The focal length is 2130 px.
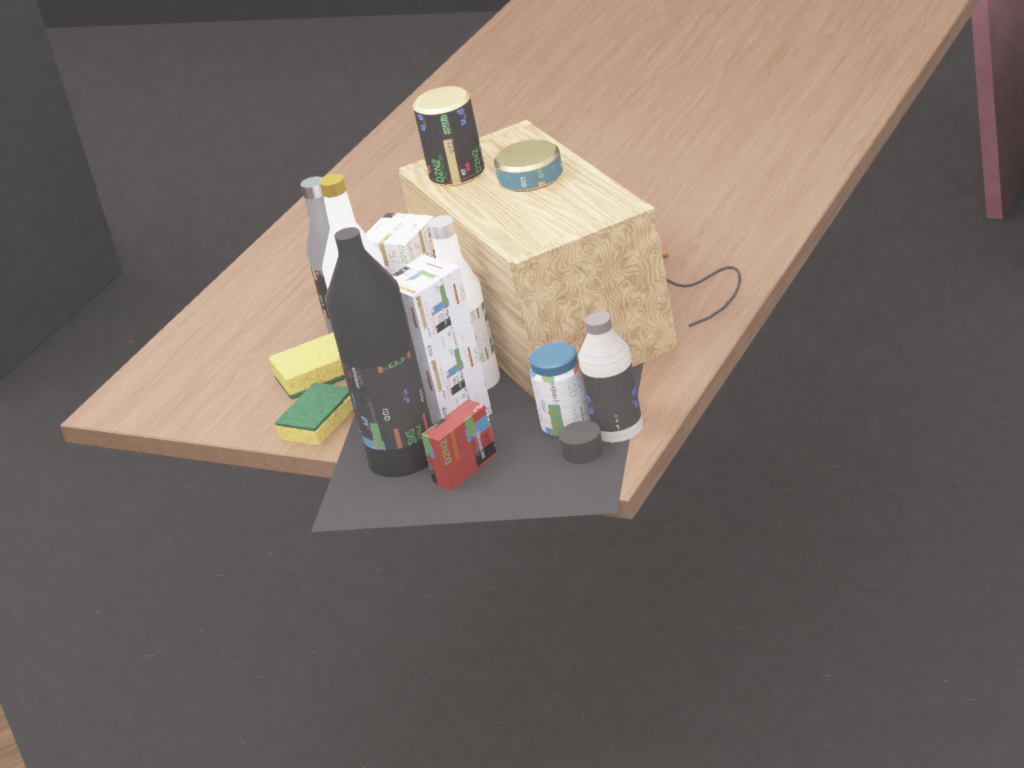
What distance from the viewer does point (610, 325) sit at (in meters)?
2.475

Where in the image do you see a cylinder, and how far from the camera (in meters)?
(581,442), 2.493 meters

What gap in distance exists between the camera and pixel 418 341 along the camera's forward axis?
2.525m

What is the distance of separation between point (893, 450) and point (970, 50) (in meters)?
1.713

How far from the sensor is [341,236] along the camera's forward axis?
95.48 inches

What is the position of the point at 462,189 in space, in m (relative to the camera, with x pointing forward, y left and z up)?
(2.724, 0.063, 0.249)

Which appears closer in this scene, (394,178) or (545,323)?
(545,323)

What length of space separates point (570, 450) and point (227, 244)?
106.65 inches

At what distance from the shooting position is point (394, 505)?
250.4 cm

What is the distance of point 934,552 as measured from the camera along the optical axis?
141.32 inches

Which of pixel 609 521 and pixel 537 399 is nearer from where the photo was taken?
pixel 537 399

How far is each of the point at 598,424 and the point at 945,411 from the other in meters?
1.571

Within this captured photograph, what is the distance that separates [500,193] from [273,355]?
37.5 cm

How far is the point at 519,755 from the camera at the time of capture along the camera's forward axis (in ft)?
10.989

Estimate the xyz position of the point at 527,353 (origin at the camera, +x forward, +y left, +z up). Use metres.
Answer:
(2.603, -0.019, 0.037)

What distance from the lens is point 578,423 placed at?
2.528m

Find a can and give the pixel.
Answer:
(528, 165)

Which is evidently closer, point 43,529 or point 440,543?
point 440,543

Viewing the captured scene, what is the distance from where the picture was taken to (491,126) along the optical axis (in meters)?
3.354
